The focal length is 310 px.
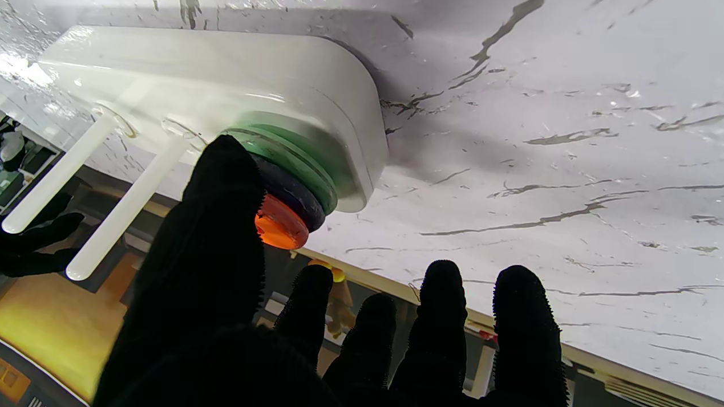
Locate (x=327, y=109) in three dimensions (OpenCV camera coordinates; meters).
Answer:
(-0.012, -0.033, 0.111)

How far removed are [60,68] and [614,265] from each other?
0.319 metres

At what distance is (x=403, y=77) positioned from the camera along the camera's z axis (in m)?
0.121

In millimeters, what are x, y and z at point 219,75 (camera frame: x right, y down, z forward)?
(-56, -50, 121)

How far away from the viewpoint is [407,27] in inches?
4.08

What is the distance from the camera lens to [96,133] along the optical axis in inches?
7.43

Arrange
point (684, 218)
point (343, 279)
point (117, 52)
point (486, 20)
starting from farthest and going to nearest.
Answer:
point (343, 279) → point (117, 52) → point (684, 218) → point (486, 20)

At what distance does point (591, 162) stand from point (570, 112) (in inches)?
1.03

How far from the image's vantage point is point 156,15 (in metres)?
0.150

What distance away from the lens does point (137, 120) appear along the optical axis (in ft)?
0.599

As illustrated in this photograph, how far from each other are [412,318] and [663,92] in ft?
1.938

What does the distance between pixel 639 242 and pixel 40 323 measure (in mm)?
1221

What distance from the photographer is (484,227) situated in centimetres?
19.3

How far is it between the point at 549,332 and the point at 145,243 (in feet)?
3.228

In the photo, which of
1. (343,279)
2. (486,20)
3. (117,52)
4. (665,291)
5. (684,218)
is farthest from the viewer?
(343,279)

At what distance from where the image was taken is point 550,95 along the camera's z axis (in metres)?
0.103

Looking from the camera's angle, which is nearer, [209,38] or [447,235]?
[209,38]

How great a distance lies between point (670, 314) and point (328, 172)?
22.2cm

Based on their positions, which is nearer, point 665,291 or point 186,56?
point 186,56

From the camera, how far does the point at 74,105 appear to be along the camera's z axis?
1.109ft

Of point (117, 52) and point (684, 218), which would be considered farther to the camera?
point (117, 52)

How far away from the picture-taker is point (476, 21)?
9.3 centimetres

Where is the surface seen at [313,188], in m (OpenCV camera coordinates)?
(-0.020, -0.006, 0.125)
